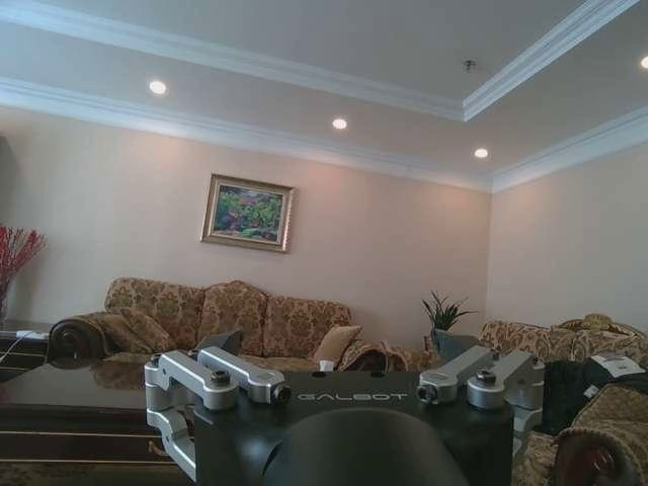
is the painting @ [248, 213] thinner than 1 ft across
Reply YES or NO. NO
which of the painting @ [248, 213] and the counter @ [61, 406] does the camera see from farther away the painting
